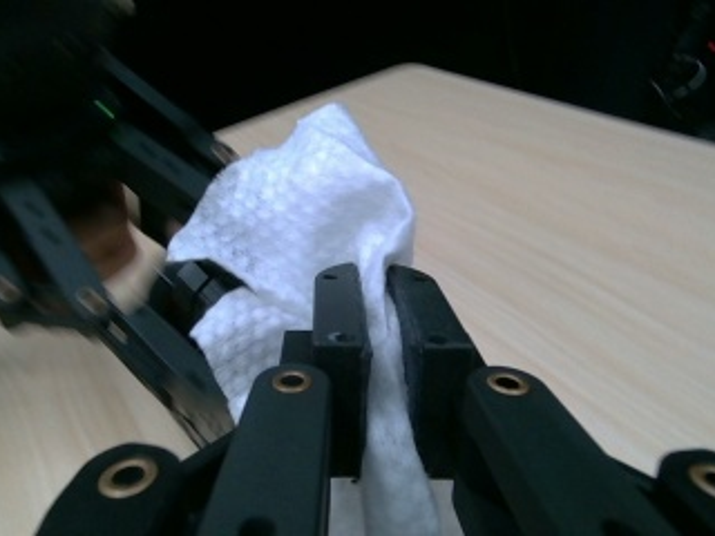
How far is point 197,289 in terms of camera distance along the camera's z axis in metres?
0.13

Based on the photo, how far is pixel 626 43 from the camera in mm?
1414

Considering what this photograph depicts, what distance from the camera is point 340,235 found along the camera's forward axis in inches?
4.50

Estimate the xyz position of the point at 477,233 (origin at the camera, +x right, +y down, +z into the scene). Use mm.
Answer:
(83, -24, 350)

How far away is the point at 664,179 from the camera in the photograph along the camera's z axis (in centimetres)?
39.0

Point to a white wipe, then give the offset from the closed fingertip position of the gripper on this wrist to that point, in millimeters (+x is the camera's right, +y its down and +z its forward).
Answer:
(296, 213), offset (-15, -20, 2)

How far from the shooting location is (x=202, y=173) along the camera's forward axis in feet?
0.55

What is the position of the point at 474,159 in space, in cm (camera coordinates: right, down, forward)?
(10.1, -9.4, 43.0)

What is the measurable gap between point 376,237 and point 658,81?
1.80m

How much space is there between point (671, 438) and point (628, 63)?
60.48 inches

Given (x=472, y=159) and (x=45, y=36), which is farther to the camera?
(x=472, y=159)

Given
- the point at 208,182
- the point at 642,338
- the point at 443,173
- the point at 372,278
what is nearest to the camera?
the point at 372,278

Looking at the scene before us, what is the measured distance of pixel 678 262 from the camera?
316 millimetres

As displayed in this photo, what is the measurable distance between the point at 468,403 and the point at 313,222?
0.197ft

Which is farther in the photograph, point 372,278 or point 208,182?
point 208,182

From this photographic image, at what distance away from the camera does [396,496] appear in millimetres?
77

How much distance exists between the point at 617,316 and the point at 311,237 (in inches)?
9.19

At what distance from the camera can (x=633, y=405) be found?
0.788ft
